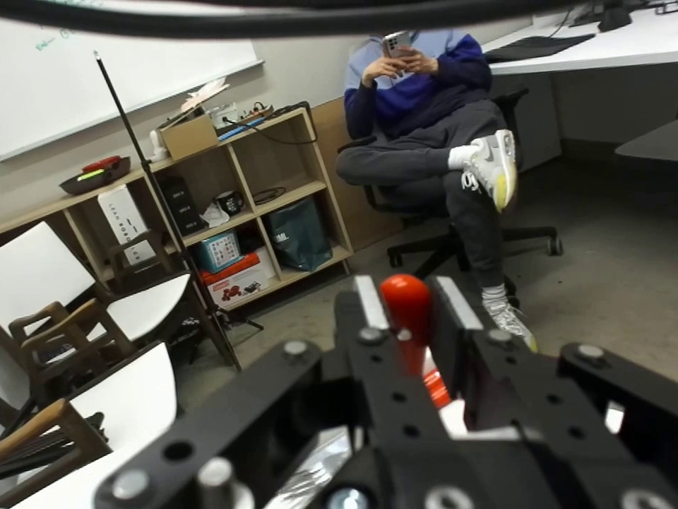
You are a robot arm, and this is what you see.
The estimated depth of the seated person at (419, 107) from the camera is 1.94 metres.
The estimated depth of point (24, 138) from the camera is 1.99 metres.
The estimated depth of point (328, 123) from the camera is 2.29 metres.
The estimated depth of point (248, 165) from the camera is 2.27 metres.
The estimated depth of point (467, 195) from the camera is 1.56 metres.
The estimated depth of point (277, 320) from the camera is 2.26 metres.
The camera is separated from point (36, 169) by 2.05 metres.
